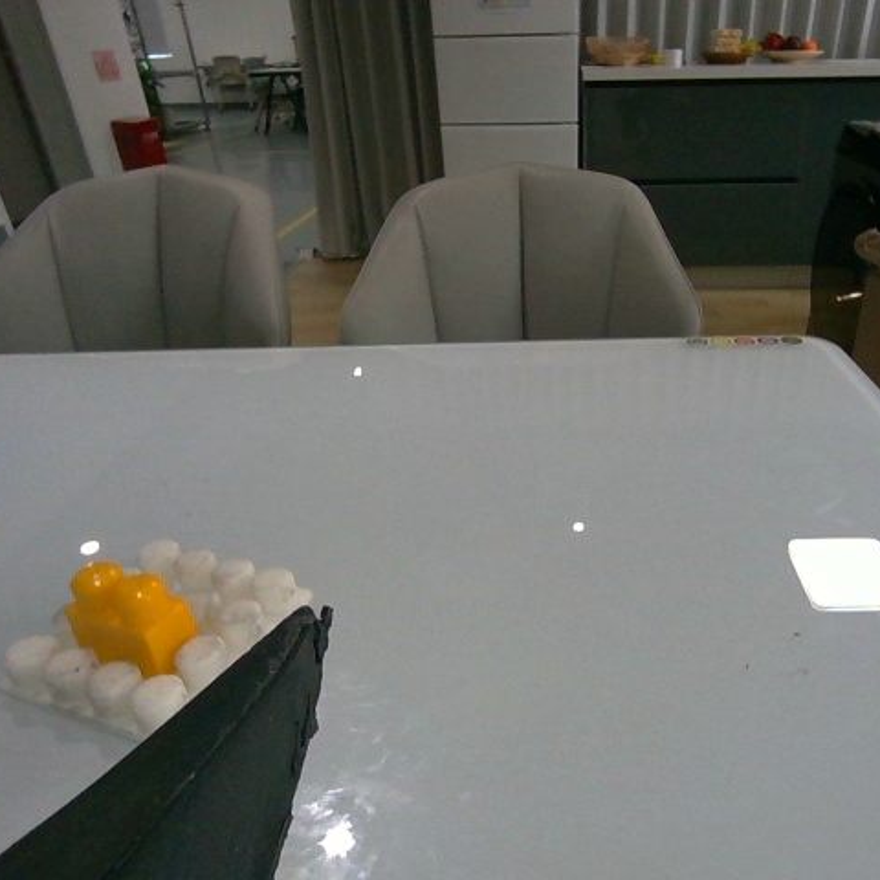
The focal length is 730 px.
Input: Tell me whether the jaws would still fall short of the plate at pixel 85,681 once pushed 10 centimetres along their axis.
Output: yes
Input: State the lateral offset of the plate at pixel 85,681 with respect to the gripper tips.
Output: left by 25.7 centimetres
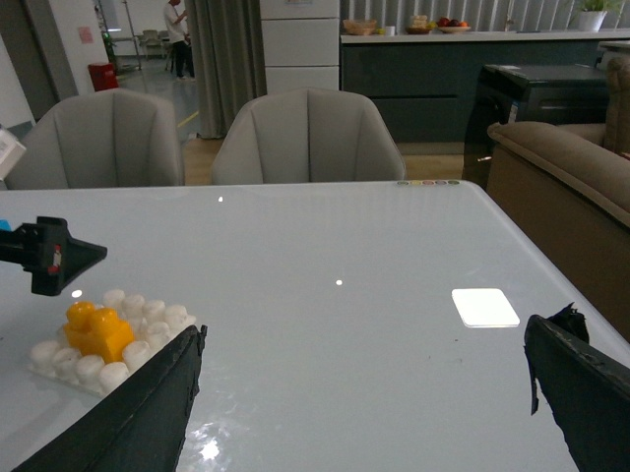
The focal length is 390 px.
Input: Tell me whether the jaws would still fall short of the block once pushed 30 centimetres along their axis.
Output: no
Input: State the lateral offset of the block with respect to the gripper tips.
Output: left by 23.0 centimetres
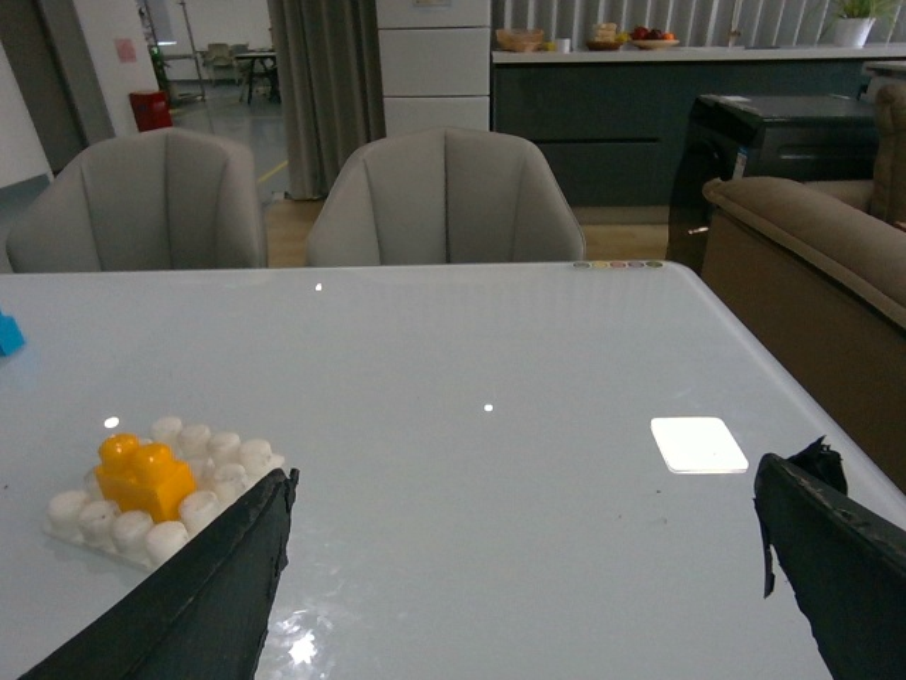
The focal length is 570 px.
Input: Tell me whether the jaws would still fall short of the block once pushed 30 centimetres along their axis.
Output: no
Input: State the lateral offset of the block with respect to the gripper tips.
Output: left by 23.0 centimetres
